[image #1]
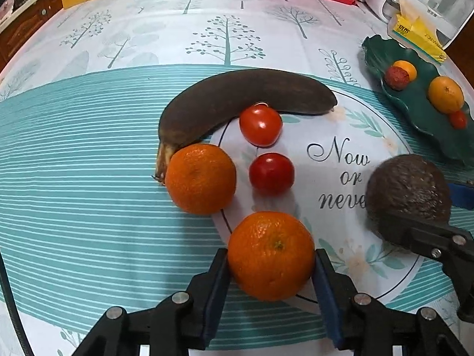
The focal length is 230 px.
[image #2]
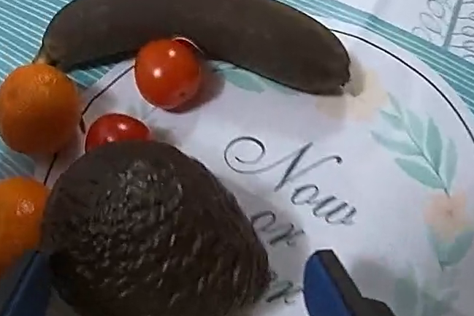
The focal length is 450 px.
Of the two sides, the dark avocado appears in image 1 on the right.
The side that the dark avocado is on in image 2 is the left.
